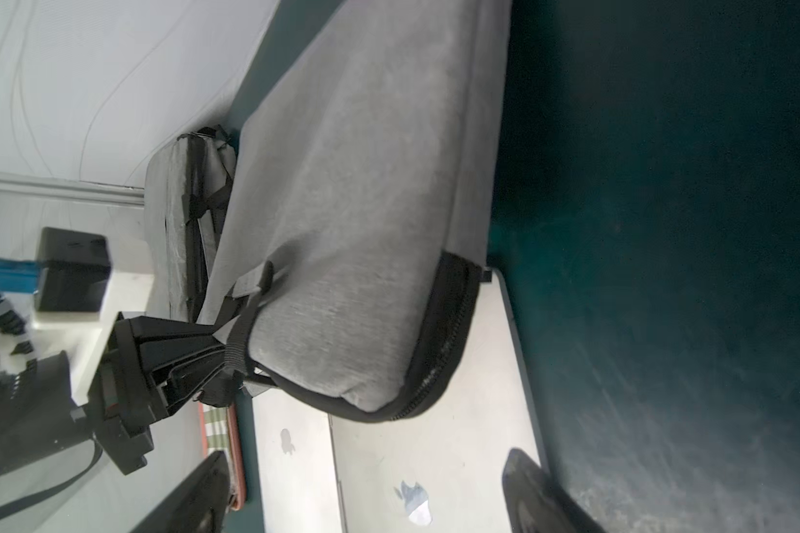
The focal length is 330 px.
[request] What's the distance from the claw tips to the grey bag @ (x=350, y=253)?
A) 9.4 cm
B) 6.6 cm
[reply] A
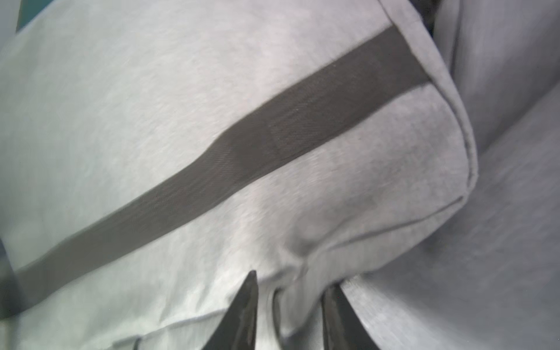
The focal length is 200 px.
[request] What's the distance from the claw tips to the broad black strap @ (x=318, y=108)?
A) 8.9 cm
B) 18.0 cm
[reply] A
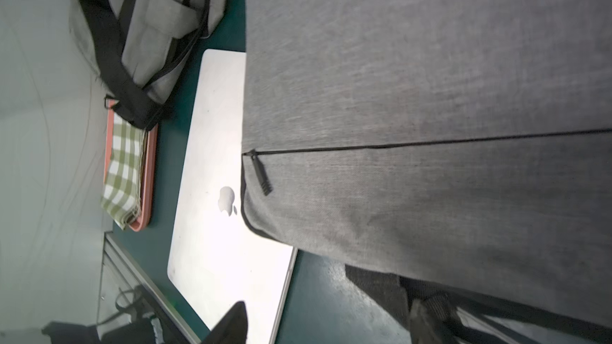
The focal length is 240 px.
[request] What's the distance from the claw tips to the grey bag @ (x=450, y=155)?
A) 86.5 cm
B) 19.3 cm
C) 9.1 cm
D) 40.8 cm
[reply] C
